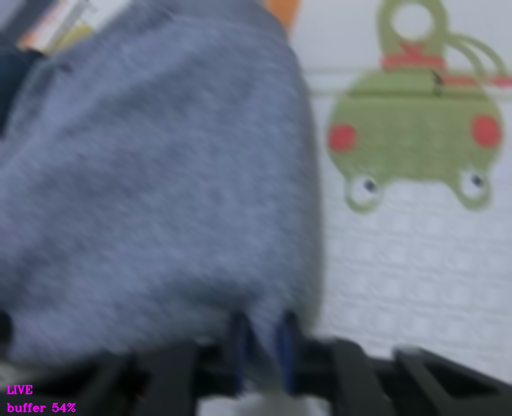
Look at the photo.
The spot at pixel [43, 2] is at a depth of 1434 millimetres.
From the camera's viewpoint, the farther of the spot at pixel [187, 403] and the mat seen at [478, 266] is the mat seen at [478, 266].
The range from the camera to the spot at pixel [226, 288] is 149 millimetres.
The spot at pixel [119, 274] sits 169 millimetres from the camera.
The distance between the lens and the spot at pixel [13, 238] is 203 millimetres.
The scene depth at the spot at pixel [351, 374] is 77 millimetres.
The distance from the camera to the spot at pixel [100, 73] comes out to 244 millimetres.
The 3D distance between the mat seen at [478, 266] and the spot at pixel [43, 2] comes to 1948 millimetres.
